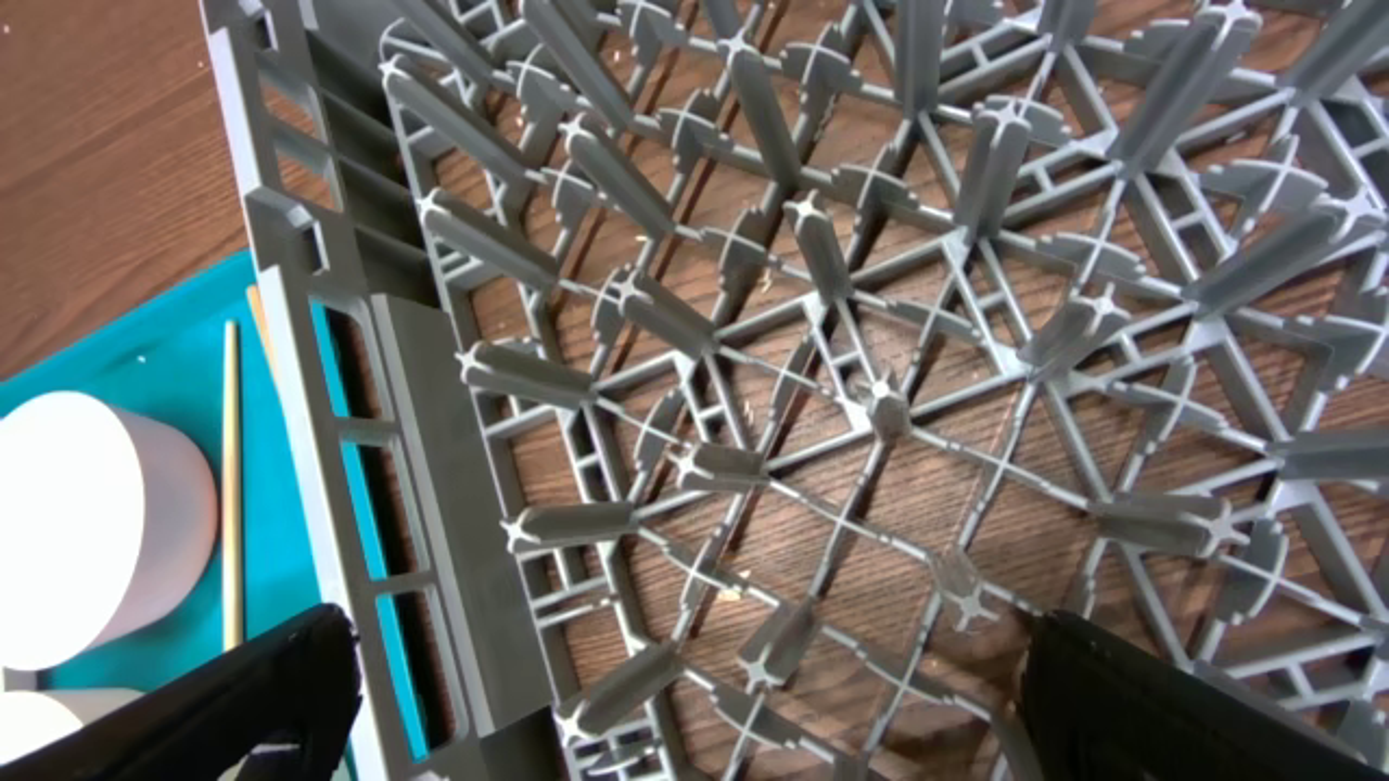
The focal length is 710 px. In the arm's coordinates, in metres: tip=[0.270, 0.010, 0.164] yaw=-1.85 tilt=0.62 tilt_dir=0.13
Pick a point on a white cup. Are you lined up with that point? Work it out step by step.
White cup: at (109, 489)
Spot straight below the gripper: (814, 545)
Offset right in the picture ≈ -0.296 m
Offset up in the picture ≈ 0.016 m
Picture right, in the arm's axes = (cos(yaw), sin(yaw)) = (cos(-1.85), sin(-1.85)) = (-0.276, -0.961)
Picture up, in the arm's axes = (-sin(yaw), cos(yaw)) = (0.961, -0.276)
Move = offset right * picture right + offset up * picture up = -0.296 * (-0.276, -0.961) + 0.016 * (0.961, -0.276) = (0.097, 0.280) m
Goal = tip + move = (0.270, 0.010) + (0.097, 0.280) = (0.367, 0.290) m
Length of the move = sqrt(0.097^2 + 0.280^2) = 0.296 m
Lined up (within 0.02 m)? 0.296 >= 0.02, so no
